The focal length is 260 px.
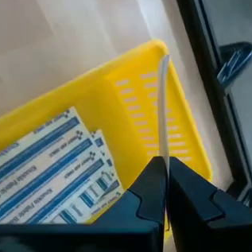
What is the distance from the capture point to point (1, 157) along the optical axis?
15.3 cm

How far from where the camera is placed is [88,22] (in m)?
0.194

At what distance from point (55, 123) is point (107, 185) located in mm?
62

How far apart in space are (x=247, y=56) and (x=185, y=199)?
0.240 m

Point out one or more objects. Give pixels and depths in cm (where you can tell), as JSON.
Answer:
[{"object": "thin white packet", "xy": [164, 104]}, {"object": "yellow tray", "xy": [140, 104], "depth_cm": 19.6}]

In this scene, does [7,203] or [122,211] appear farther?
[7,203]

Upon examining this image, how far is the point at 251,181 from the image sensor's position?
0.310 m

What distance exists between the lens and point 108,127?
200 mm

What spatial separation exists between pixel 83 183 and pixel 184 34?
0.587 ft

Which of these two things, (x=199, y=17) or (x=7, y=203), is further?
(x=199, y=17)

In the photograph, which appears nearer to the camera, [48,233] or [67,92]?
[48,233]

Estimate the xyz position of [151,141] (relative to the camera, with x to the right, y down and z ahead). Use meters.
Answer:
(0.021, 0.013, 0.210)

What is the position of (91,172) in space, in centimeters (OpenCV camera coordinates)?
(-2.5, 3.3, 18.9)

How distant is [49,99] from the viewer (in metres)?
0.119

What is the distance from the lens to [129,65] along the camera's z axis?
0.576 feet

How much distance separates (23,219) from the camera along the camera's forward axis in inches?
6.27

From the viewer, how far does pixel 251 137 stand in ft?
6.652
